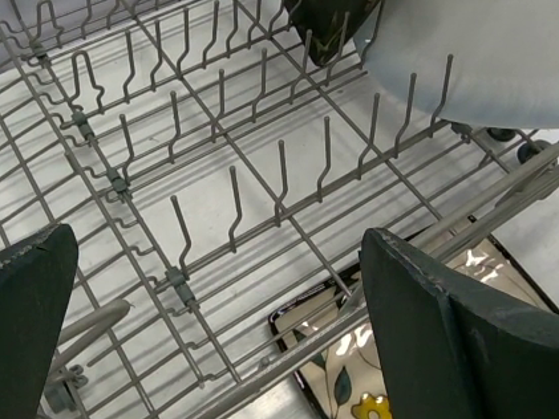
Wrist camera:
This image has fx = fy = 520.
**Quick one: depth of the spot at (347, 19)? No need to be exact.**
0.47 m

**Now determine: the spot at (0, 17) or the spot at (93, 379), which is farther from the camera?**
the spot at (0, 17)

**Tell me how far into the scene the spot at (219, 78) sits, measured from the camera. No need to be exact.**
0.51 m

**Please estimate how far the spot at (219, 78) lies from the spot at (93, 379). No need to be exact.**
0.30 m

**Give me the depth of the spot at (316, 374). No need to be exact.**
0.40 m

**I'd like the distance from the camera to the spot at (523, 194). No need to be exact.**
0.33 m

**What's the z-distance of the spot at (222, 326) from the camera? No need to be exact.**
0.42 m

